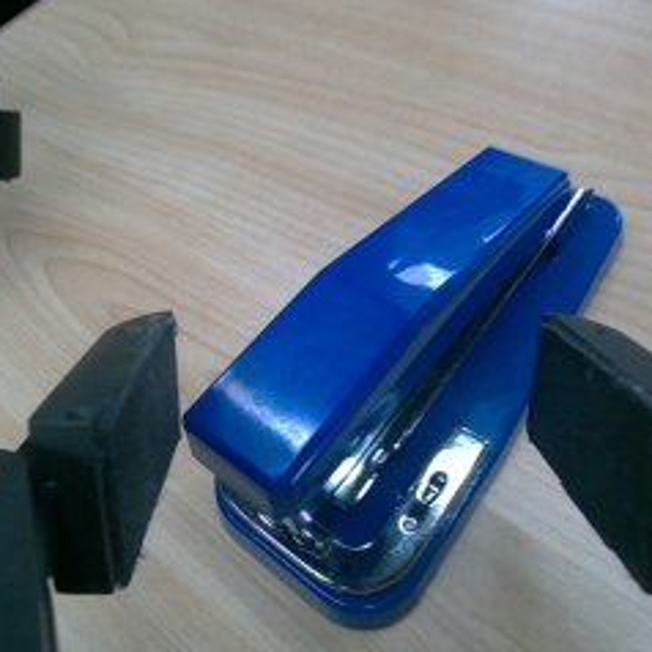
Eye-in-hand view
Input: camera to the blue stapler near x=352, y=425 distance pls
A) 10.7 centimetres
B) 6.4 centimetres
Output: A
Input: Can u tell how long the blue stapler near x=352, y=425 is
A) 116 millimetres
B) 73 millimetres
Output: A
